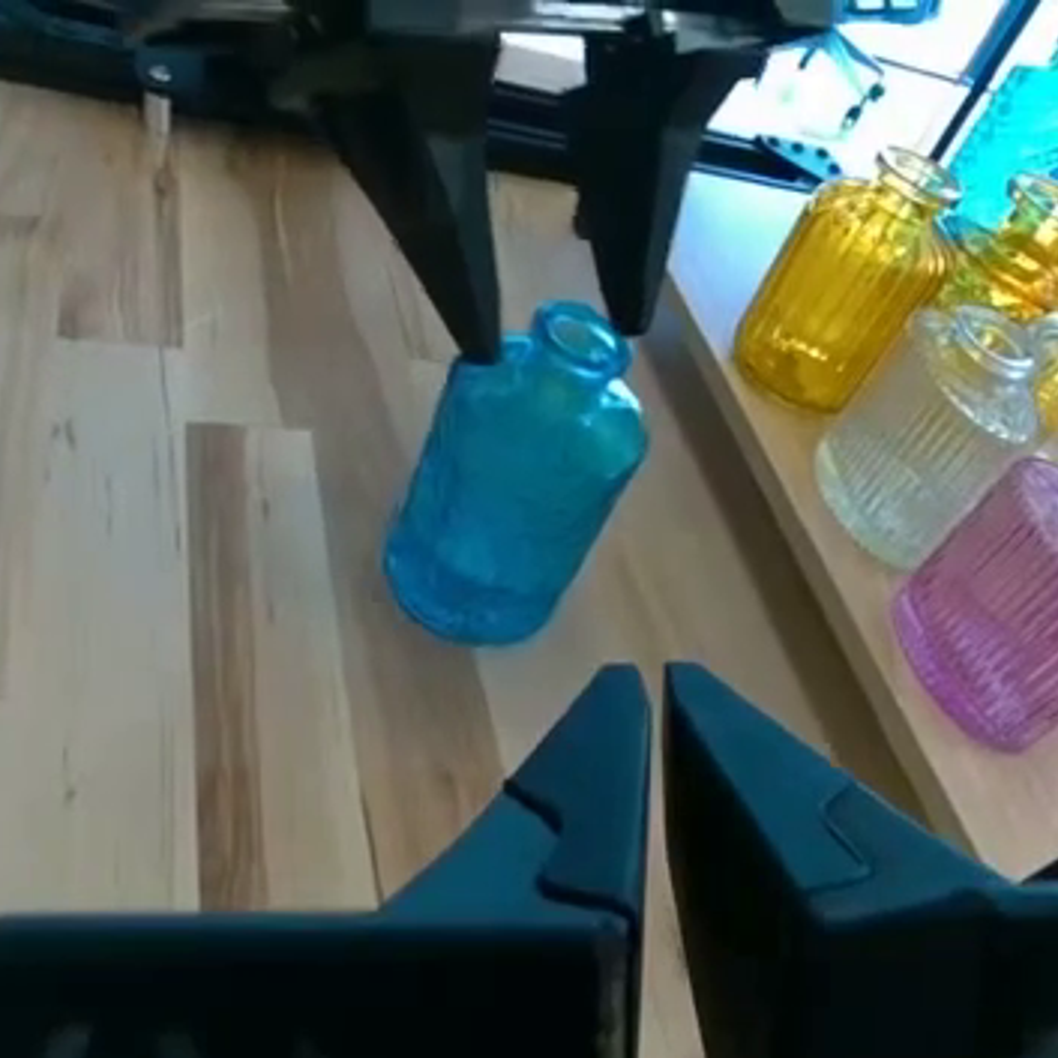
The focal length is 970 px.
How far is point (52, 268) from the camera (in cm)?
37.6
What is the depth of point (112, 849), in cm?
24.3
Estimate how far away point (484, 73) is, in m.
0.21
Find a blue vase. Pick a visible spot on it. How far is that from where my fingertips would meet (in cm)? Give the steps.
Where the fingertips would meet: pixel (653, 704), depth: about 10.9 cm
Blue vase: pixel (537, 436), depth: about 26.8 cm
Ahead = object depth - fingertip depth = 26.8 - 10.9 = 15.9 cm
Right of the fingertips: about -1.7 cm
Down from the fingertips: about -4.7 cm
Total distance = sqrt(ahead^2 + right^2 + down^2) = sqrt(15.9^2 + (-1.7)^2 + (-4.7)^2) = 16.7 cm
